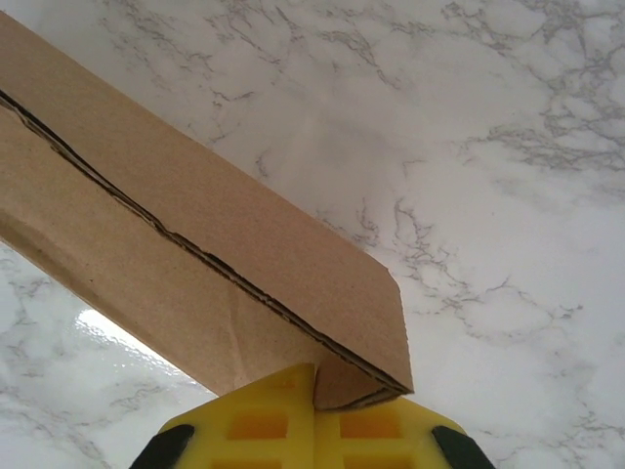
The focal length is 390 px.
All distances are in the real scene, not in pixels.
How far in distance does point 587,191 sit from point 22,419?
44.2 centimetres

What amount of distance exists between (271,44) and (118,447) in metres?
0.316

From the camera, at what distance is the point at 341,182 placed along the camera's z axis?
268 millimetres

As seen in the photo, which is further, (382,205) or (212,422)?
(382,205)

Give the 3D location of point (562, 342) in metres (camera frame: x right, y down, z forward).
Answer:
(0.176, 0.073, 0.267)

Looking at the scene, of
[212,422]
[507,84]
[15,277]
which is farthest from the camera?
[15,277]

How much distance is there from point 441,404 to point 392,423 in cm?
23.4

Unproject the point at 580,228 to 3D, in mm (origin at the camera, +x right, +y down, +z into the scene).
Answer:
(184, -7, 262)

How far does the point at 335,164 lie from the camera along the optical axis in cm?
26.8

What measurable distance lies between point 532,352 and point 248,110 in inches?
10.31

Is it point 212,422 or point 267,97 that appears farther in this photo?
point 267,97

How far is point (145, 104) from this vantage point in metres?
0.273

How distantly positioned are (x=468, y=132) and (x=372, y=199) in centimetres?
8.0

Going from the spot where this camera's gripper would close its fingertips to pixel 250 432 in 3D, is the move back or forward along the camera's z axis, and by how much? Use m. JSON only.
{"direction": "back", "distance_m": 0.020}

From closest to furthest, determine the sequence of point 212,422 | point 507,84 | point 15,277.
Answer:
point 212,422, point 507,84, point 15,277

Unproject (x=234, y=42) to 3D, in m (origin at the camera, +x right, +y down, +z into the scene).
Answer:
(-0.054, -0.136, 0.267)

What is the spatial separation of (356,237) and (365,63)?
0.395 feet

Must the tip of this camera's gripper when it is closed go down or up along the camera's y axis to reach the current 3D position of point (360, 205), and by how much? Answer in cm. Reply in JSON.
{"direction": "up", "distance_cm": 5.8}

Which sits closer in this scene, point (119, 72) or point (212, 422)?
point (212, 422)

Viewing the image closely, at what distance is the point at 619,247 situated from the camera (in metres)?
0.261

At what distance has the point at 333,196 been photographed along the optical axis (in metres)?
0.269

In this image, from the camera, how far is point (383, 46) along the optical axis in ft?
0.858

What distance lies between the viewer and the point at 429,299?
27.0 cm

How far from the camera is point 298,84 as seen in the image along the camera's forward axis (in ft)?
0.873

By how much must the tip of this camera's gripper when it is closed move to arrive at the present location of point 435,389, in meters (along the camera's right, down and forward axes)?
(0.087, 0.072, 0.180)

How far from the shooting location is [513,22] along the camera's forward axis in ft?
0.841

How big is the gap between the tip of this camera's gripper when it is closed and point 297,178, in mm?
193
